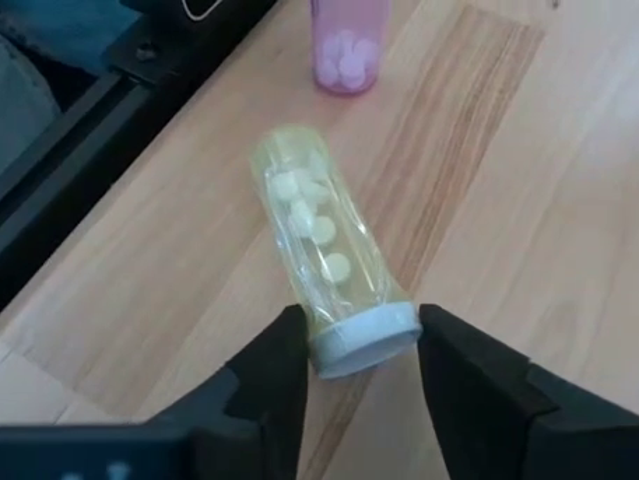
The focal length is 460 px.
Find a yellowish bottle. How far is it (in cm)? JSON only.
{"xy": [329, 269], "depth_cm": 10.7}
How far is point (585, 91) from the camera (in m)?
0.156
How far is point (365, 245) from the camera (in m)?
0.112
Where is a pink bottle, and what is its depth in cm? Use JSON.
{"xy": [348, 39], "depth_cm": 13.4}
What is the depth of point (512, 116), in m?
0.152
